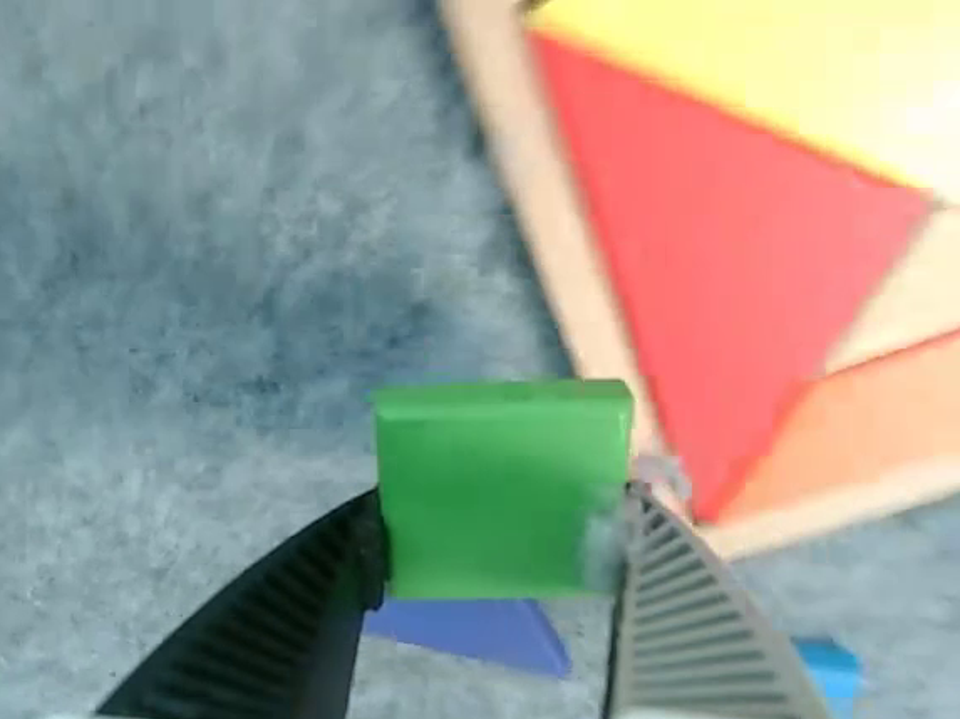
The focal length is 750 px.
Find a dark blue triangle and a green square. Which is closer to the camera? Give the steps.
Dark blue triangle: pixel (508, 632), depth: about 16.5 cm
Green square: pixel (496, 473), depth: about 11.4 cm
Comparison: 11.4 < 16.5
Closer: green square
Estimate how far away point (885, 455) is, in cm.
14.0
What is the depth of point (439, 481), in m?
0.115
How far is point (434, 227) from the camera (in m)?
0.132
